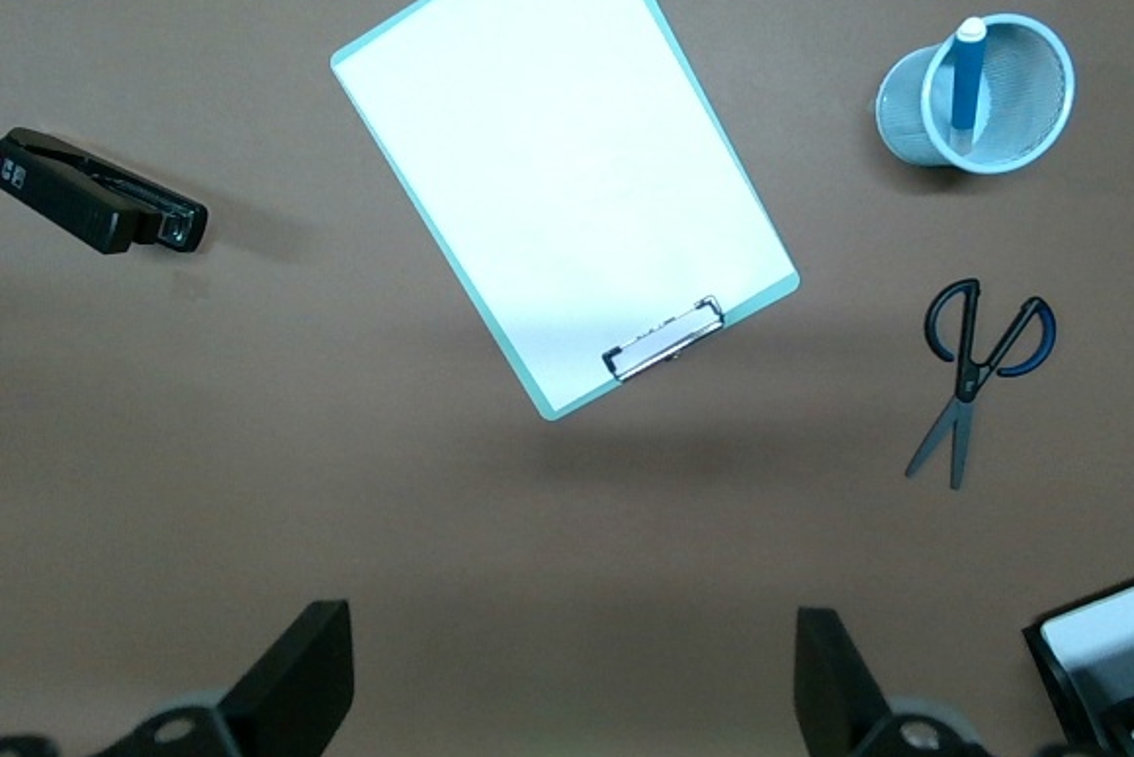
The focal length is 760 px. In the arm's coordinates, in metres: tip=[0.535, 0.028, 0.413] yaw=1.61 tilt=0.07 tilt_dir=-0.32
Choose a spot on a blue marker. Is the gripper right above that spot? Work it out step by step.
Blue marker: pixel (968, 85)
Going straight down, the gripper lands at: (622, 332)
Gap right in the image ≈ 0.216 m
Gap up in the image ≈ 0.164 m
Image right, in the arm's axes = (cos(yaw), sin(yaw)) = (cos(1.61), sin(1.61)) = (-0.039, 0.999)
Image up, in the arm's axes = (-sin(yaw), cos(yaw)) = (-0.999, -0.039)
Move = gap right · image right + gap up · image up = 0.216 · (-0.039, 0.999) + 0.164 · (-0.999, -0.039) = (-0.172, 0.209) m
Target = tip + move = (0.535, 0.028) + (-0.172, 0.209) = (0.363, 0.237) m
Length of the move = √((-0.172)² + 0.209²) = 0.271 m
Lined up (within 0.02 m)? 0.271 ≥ 0.02, so no
